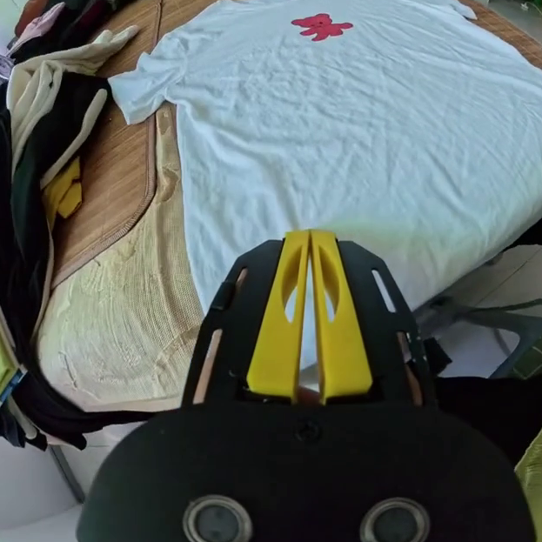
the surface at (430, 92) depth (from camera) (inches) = 8.6
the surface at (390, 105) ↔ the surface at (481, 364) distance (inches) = 33.9
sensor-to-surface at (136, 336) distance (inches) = 8.8
